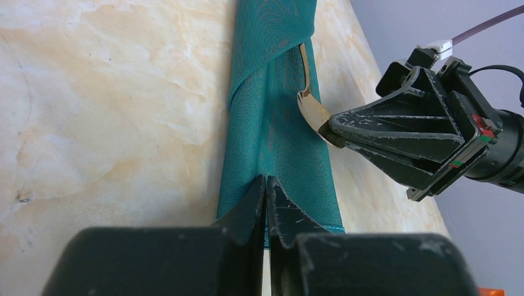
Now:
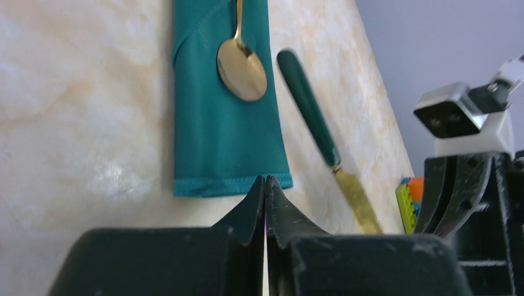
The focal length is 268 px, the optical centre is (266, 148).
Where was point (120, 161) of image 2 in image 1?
hidden
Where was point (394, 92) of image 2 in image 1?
hidden
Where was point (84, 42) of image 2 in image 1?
[141, 118]
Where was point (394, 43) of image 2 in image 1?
hidden
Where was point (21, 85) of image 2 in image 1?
[68, 160]
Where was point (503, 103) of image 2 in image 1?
moved
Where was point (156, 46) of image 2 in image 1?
[210, 126]
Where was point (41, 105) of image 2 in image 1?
[82, 183]
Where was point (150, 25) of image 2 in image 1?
[207, 106]
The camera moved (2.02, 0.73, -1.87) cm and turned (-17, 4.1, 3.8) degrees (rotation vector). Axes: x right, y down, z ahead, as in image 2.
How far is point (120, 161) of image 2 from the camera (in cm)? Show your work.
In image 1: hidden, so can't triangulate
Depth by eye ≈ 13.0 cm
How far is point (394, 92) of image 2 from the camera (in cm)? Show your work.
In image 1: hidden, so can't triangulate
Depth by eye ≈ 47.4 cm
